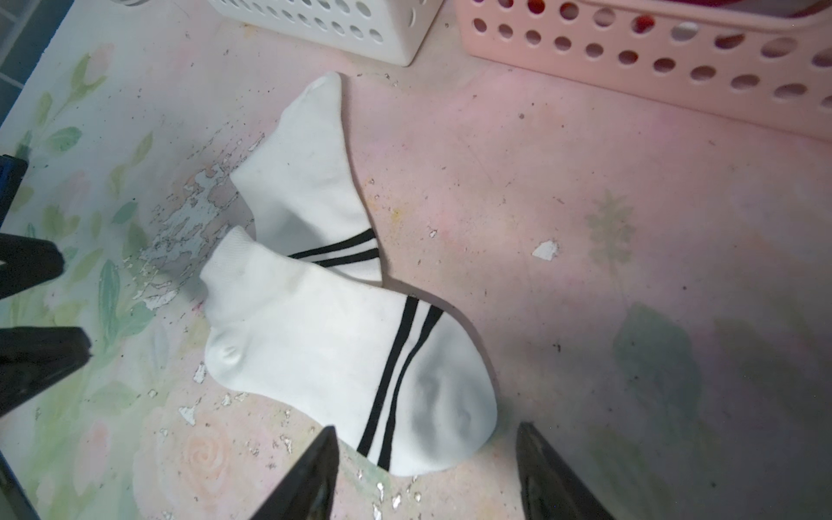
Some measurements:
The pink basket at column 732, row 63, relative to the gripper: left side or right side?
That's right.
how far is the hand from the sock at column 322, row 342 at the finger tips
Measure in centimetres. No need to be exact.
The fingertips are 10 cm from the sock at column 322, row 342.
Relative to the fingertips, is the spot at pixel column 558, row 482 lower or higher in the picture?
In the picture, the spot at pixel column 558, row 482 appears lower than the fingertips.
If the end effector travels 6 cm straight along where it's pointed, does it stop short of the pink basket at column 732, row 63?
Yes.
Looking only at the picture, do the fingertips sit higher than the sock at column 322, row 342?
No.
